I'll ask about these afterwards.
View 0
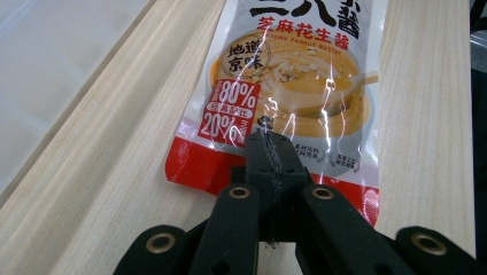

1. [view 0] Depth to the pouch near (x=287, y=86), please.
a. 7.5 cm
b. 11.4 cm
b
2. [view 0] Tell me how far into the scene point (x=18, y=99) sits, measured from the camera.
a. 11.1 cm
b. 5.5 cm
a
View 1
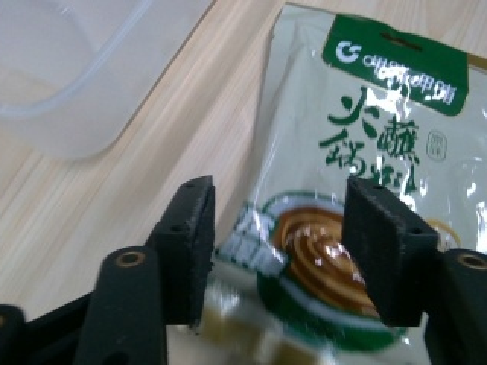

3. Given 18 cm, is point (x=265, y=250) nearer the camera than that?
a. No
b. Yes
b
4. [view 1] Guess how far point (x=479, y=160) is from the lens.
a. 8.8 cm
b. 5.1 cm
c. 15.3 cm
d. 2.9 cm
c
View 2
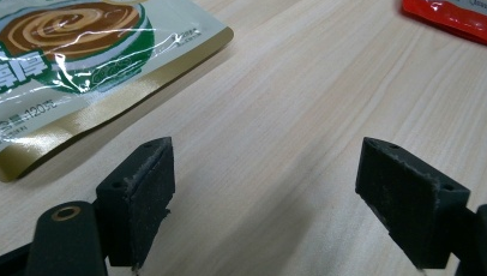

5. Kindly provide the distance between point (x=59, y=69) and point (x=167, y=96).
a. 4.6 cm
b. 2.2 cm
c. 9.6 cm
a
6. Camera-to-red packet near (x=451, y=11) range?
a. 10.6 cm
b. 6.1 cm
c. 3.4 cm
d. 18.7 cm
d
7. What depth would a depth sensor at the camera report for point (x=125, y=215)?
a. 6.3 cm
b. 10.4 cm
a
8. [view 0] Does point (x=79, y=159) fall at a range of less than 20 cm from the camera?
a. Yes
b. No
a
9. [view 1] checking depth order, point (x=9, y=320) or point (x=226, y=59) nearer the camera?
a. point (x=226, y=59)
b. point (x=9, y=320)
b
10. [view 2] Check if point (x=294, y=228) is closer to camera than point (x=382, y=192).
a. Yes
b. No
b
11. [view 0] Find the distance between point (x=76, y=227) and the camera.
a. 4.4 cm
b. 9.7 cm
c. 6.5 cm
b
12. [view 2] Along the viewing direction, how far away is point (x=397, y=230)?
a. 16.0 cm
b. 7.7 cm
b
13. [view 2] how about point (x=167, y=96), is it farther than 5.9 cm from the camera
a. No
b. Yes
b
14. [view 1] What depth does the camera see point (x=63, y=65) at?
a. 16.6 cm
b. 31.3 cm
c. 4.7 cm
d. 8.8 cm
a
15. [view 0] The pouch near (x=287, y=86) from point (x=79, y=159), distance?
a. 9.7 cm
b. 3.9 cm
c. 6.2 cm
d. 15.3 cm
a
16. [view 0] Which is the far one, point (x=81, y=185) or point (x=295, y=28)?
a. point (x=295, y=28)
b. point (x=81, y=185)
a
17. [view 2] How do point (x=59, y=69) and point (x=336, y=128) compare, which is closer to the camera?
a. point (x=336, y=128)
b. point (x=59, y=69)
b
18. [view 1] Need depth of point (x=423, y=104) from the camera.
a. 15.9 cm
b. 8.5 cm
a
